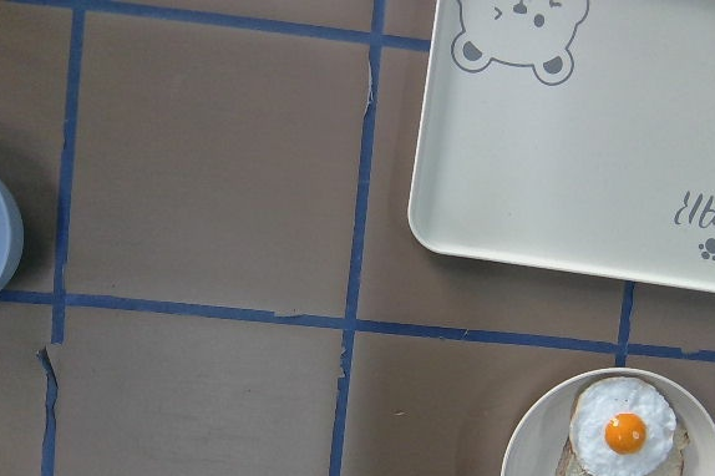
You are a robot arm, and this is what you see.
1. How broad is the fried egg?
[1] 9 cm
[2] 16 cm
1
